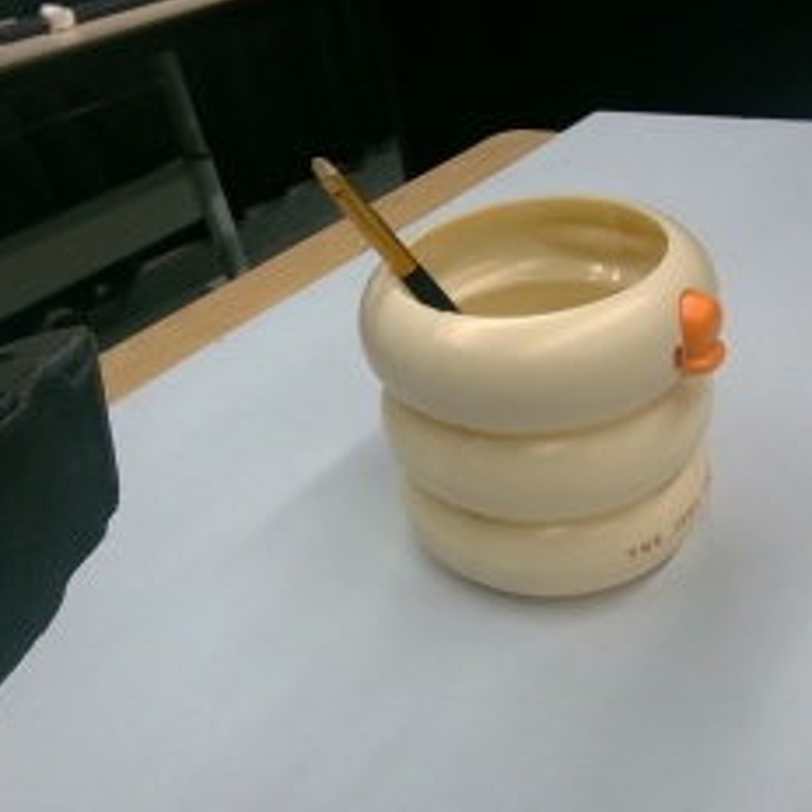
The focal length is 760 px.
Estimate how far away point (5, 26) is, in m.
1.312
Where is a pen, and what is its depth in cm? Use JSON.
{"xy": [397, 257], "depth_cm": 21.5}
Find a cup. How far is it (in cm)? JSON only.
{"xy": [547, 407], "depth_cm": 19.1}
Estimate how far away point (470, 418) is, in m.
0.201
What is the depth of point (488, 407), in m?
0.195
